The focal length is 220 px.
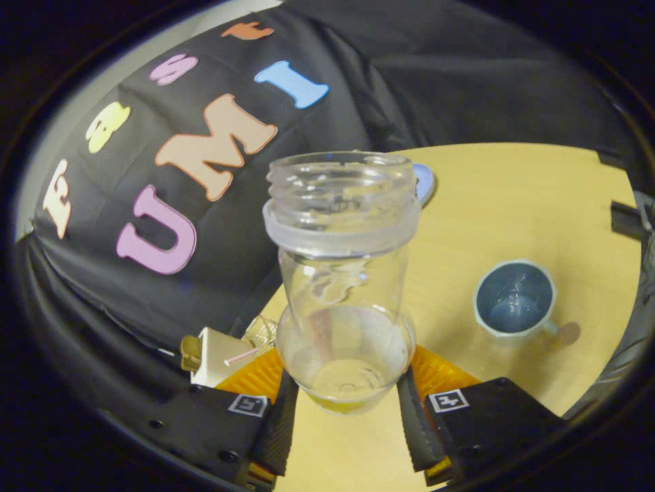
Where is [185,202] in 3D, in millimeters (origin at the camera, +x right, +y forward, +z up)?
(-479, 632, 170)

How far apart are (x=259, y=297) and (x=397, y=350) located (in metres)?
0.80

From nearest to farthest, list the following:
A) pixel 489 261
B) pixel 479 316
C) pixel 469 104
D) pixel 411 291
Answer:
pixel 479 316, pixel 489 261, pixel 411 291, pixel 469 104

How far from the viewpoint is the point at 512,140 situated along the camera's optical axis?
609 millimetres

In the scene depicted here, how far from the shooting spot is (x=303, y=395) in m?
0.33

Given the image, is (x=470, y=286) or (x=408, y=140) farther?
(x=408, y=140)

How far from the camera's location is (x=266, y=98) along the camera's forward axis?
62.4 centimetres

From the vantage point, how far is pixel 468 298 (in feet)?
0.84

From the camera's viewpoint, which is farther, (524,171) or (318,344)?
(524,171)

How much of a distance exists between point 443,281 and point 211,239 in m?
0.71

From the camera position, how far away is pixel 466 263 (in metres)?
0.29

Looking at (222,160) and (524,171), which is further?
(222,160)

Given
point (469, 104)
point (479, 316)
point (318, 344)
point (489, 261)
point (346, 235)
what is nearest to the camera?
point (346, 235)

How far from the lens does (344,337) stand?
83 mm

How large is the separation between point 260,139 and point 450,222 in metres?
0.67

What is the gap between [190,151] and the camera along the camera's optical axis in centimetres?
58.4

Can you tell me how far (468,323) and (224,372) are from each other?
0.47 meters

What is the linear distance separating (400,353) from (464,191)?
416 mm

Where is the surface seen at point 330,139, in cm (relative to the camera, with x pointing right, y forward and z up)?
(0.2, 74.4, 45.1)

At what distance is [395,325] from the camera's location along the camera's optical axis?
0.285 ft

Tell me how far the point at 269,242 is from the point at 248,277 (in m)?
0.17

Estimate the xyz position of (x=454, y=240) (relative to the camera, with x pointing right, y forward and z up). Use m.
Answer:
(0.211, 0.333, 0.013)

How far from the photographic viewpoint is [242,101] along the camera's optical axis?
1.953 ft
